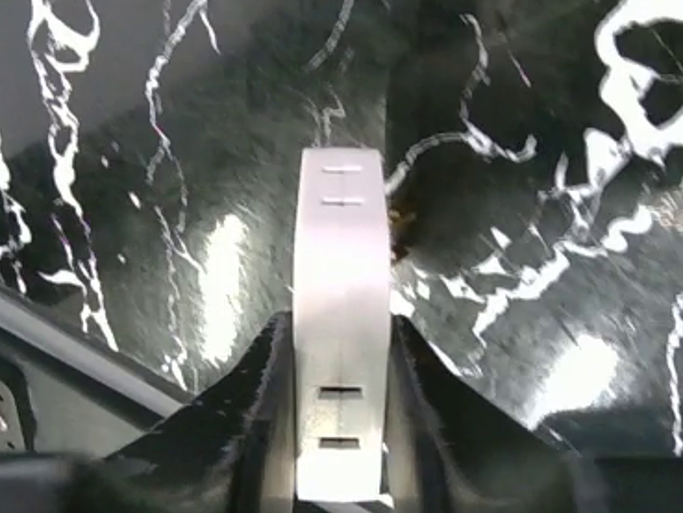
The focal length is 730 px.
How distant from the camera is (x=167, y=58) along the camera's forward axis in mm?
195

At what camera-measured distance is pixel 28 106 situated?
9.23 inches

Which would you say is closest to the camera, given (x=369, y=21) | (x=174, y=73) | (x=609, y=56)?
(x=609, y=56)

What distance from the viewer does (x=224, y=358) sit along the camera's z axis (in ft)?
0.84

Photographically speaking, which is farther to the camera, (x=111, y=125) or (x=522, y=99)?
(x=111, y=125)

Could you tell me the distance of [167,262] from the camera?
244 mm

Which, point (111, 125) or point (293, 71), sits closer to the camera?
point (293, 71)

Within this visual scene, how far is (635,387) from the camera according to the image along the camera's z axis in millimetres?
180

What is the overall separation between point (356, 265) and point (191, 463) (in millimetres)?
56

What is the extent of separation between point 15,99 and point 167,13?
0.260 ft

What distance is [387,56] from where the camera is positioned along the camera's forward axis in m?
0.16

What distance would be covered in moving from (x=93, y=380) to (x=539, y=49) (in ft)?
0.84

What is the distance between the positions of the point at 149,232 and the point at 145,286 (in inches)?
1.03

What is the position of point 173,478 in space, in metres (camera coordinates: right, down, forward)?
(-0.016, 0.021, 0.070)

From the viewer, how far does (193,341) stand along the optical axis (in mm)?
261

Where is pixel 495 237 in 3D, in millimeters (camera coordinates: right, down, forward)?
(37, -5, 176)

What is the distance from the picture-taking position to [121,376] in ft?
1.02

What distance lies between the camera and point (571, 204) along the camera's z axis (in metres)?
0.16

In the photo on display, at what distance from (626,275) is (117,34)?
147mm

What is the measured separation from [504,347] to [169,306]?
122 mm

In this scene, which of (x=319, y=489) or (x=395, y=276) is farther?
(x=395, y=276)

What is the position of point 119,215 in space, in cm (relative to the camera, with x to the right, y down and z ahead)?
(-7.4, -1.4, 24.2)

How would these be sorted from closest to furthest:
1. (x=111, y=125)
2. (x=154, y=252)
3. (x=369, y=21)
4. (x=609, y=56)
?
(x=609, y=56)
(x=369, y=21)
(x=111, y=125)
(x=154, y=252)
